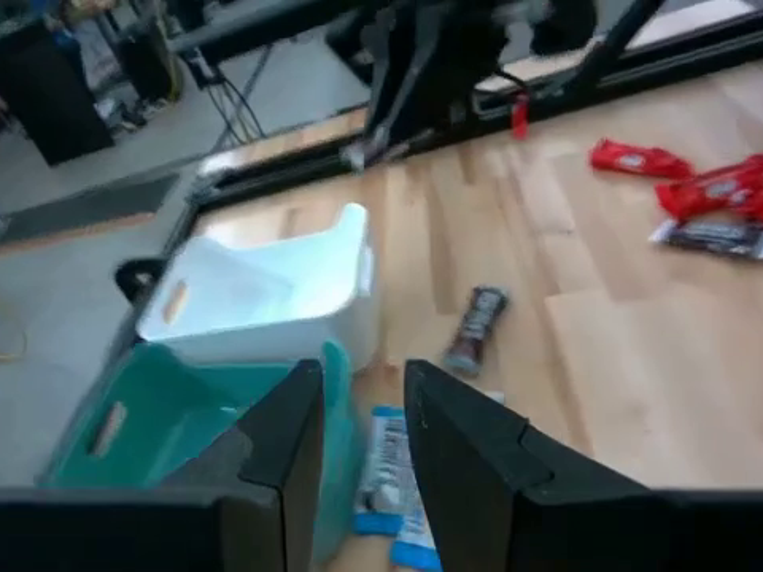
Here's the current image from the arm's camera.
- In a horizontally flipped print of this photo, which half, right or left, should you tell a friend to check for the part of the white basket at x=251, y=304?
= right
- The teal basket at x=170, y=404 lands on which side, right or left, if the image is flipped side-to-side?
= right
